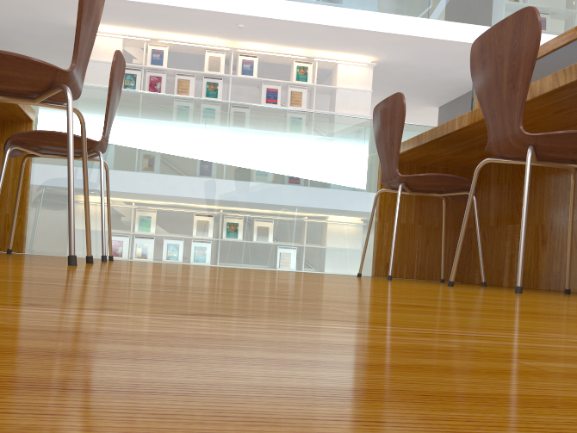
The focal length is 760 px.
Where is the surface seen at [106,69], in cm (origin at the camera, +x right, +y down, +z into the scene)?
(-223, -180, 942)

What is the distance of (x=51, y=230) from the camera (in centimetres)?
334

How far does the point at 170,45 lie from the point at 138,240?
6.64 m

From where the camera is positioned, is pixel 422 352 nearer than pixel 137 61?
Yes

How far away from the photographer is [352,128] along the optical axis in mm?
3717

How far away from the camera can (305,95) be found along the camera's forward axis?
9.85m

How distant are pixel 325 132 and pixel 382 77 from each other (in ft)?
24.4

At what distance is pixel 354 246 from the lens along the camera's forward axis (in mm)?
3692

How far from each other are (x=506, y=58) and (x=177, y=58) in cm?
1031

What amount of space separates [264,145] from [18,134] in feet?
4.59

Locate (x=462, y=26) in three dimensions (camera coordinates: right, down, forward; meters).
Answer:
(2.01, -2.21, 8.97)

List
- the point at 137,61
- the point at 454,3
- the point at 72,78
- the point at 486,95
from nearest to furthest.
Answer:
the point at 72,78 → the point at 486,95 → the point at 454,3 → the point at 137,61

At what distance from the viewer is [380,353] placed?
28cm

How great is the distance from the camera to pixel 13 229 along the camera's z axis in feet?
8.98

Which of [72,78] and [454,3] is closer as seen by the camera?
[72,78]

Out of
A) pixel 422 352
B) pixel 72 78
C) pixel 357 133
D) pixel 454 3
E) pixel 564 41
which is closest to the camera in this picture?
pixel 422 352

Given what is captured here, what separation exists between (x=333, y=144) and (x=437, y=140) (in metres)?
0.76

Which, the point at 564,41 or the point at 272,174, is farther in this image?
the point at 272,174

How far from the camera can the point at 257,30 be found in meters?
9.07

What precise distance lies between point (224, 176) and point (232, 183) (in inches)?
2.0

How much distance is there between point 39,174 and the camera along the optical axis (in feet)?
11.0

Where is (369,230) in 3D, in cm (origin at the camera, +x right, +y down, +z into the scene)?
(33, 6, 309)

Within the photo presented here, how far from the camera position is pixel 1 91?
1.63 metres
